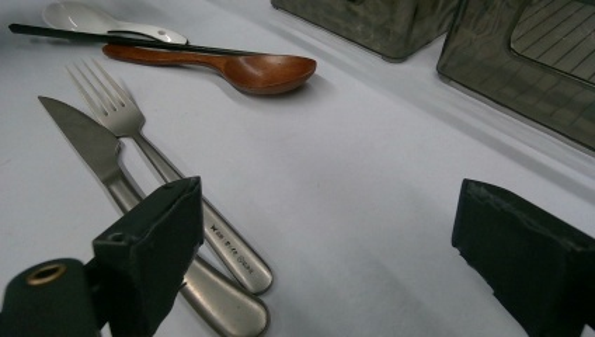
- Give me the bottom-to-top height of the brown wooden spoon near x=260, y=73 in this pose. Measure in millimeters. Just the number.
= 16
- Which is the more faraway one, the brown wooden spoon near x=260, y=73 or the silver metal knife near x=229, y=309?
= brown wooden spoon
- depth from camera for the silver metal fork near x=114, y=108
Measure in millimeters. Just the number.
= 204
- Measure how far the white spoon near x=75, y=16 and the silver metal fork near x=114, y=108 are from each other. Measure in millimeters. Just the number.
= 135
